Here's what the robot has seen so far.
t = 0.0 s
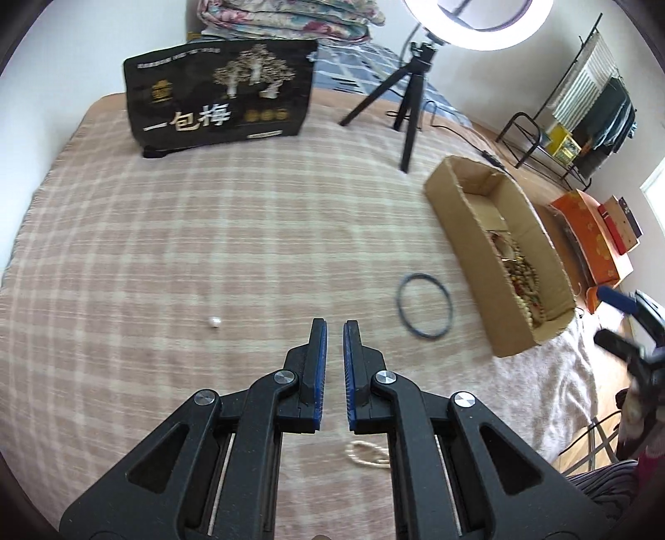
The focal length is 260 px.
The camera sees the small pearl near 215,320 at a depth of 18.8 centimetres.
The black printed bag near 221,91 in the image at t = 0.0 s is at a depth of 23.4 centimetres.
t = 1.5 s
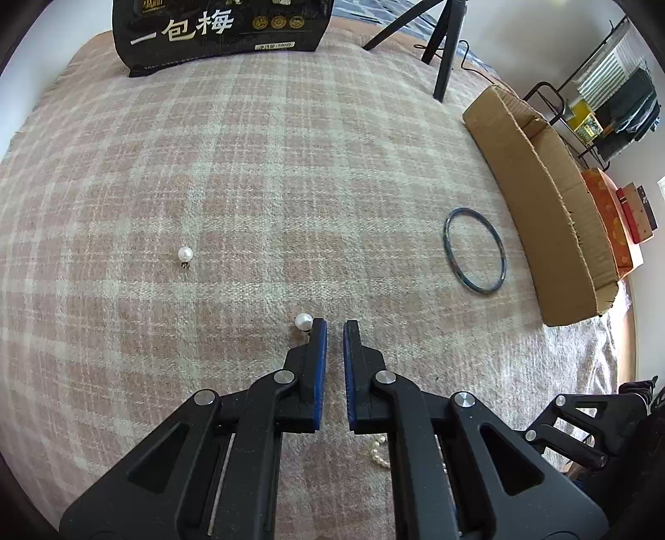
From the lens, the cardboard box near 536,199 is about 17.1 centimetres away.
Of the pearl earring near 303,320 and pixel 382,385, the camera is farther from the pearl earring near 303,320.
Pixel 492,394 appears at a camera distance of 14.2 centimetres.
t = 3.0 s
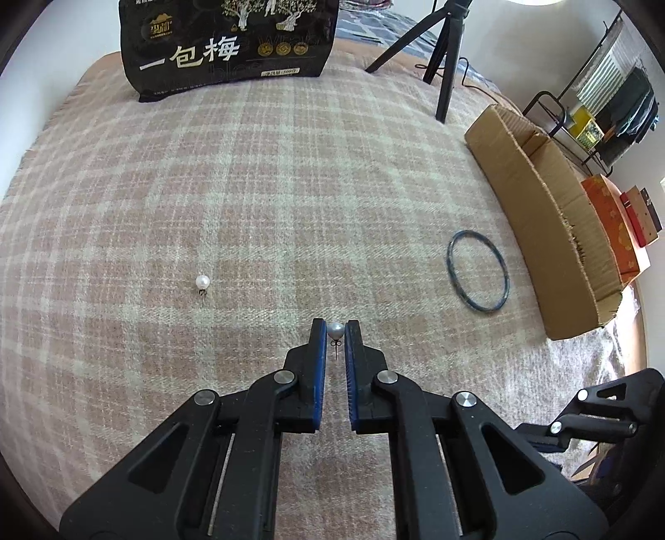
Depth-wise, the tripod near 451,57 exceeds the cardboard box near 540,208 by 5.2 centimetres.
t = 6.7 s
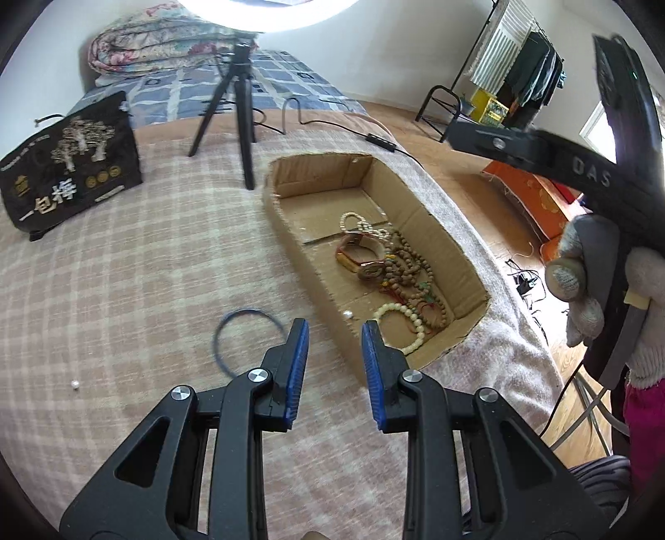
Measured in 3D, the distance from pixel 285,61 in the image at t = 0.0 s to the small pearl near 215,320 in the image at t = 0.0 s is 29.5 centimetres.
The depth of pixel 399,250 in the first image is 27.6 centimetres.
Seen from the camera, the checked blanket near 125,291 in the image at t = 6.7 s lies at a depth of 20.0 centimetres.
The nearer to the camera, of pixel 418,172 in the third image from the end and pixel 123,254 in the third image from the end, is pixel 123,254 in the third image from the end.
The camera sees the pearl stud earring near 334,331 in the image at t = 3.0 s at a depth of 12.5 centimetres.
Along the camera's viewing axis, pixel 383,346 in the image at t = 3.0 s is 14.4 centimetres out.
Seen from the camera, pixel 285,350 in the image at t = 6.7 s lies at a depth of 9.9 centimetres.
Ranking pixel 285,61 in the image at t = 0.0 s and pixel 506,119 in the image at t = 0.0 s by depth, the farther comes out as pixel 506,119 in the image at t = 0.0 s.
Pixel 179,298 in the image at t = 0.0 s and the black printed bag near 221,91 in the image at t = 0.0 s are 23.8 centimetres apart.
